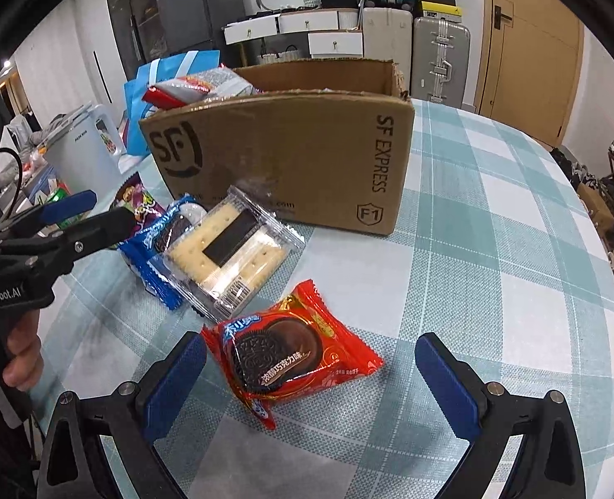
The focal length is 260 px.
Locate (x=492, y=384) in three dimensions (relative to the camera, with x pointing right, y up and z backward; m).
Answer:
(0.063, -0.045, -0.060)

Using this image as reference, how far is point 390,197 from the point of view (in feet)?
0.51

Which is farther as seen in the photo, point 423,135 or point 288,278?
point 423,135

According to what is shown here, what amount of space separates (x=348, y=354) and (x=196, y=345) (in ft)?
0.24

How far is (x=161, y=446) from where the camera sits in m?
0.10

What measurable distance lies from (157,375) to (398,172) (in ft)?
0.51

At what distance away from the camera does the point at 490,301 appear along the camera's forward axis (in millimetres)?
145

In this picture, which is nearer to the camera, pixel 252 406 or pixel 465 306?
pixel 252 406

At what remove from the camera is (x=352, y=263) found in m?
0.18

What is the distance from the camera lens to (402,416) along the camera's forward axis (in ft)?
0.35

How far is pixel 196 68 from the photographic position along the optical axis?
45.7 cm

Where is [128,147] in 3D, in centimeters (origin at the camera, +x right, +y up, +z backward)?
(-50.1, 29.7, -54.4)

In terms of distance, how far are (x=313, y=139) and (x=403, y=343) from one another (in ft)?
0.44

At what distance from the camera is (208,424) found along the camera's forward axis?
4.40 inches

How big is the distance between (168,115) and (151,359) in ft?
0.58

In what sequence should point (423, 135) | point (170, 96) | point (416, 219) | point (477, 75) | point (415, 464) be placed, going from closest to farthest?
point (415, 464)
point (170, 96)
point (416, 219)
point (423, 135)
point (477, 75)

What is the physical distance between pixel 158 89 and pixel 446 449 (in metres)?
0.29

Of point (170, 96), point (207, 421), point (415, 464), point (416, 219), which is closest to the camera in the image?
point (415, 464)

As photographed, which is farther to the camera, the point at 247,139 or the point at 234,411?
the point at 247,139

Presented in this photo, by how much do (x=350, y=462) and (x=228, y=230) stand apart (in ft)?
0.53

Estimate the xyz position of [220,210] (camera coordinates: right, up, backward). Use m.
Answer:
(-0.062, 0.028, -0.172)

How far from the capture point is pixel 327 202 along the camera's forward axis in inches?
7.11

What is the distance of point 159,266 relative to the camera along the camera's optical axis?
144 mm
